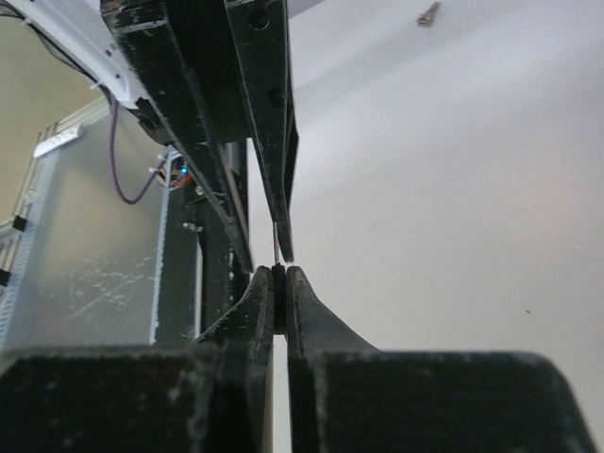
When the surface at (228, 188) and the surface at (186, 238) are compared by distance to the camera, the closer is the surface at (228, 188).
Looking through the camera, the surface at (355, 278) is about 0.436 meters away.
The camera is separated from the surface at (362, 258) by 0.444 meters.
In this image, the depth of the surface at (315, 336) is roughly 0.084 meters.
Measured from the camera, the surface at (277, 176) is 0.183 meters away.
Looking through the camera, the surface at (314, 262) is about 0.468 meters away.
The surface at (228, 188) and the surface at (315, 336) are 0.116 meters apart.
